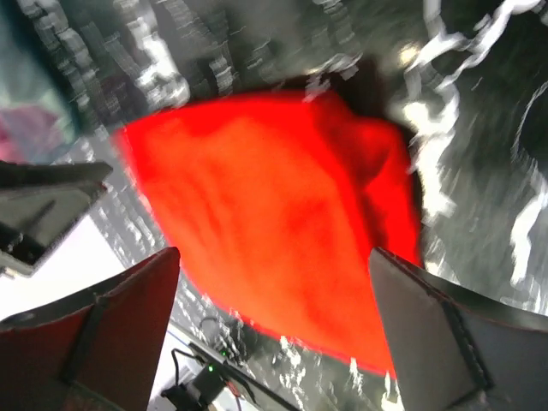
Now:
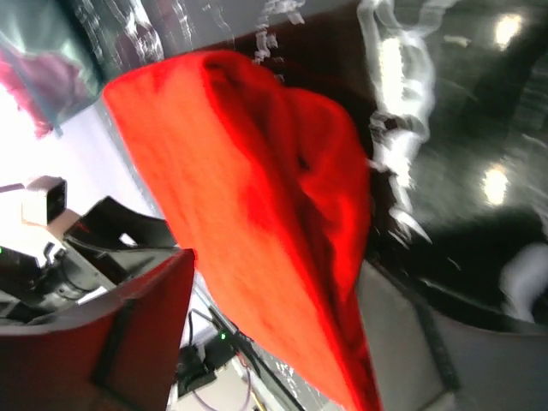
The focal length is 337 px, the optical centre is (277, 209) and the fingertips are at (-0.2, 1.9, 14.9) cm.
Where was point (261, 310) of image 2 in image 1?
[306, 303]
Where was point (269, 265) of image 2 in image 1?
[323, 262]
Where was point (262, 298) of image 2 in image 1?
[309, 291]
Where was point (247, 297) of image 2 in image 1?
[290, 295]
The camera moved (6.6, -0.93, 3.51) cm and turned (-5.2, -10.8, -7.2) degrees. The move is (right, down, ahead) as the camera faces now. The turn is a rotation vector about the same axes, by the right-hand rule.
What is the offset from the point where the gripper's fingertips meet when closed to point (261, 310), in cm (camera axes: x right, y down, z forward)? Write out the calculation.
Same point in image 1: (306, 303)
Lens distortion: small
With the camera's turn undone = (306, 303) rotated by (5.2, 10.8, 7.2) degrees = (360, 280)
Parallax in x = 360 - 261 = 99 px
Pixels from centre = 360 - 277 = 83 px
Depth = (focal length * move right - pixels from centre * move ahead) / parallax = (337 * 6.6 - 83 * 3.51) / 99 = (2224.2 - 291.33) / 99 = 1932.87 / 99 = 19.5 cm
Right of the camera = (x - centre x) * depth / focal length = (261 - 277) * 19.5 / 337 = -0.9 cm
Down from the camera = (y - centre y) * depth / focal length = (310 - 209) * 19.5 / 337 = 5.8 cm
From the fingertips = (right, down, depth) - fingertips = (-0.9, 5.8, 19.5) - (-0.2, 1.9, 14.9) = (-0.7, 3.9, 4.6) cm
Would closing now pinch that exact spot? no
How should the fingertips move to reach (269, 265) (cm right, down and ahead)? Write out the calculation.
Same point in image 1: (323, 262)
Lens distortion: small
With the camera's turn undone = (323, 262) rotated by (5.2, 10.8, 7.2) degrees = (384, 242)
Parallax in x = 384 - 269 = 115 px
Pixels from centre = 384 - 277 = 107 px
Depth = (focal length * move right - pixels from centre * move ahead) / parallax = (337 * 6.6 - 107 * 3.51) / 115 = (2224.2 - 375.57) / 115 = 1848.63 / 115 = 16.1 cm
Right of the camera = (x - centre x) * depth / focal length = (269 - 277) * 16.1 / 337 = -0.4 cm
Down from the camera = (y - centre y) * depth / focal length = (265 - 209) * 16.1 / 337 = 2.7 cm
From the fingertips = (right, down, depth) - fingertips = (-0.4, 2.7, 16.1) - (-0.2, 1.9, 14.9) = (-0.2, 0.8, 1.2) cm
Would closing now pinch that exact spot? maybe
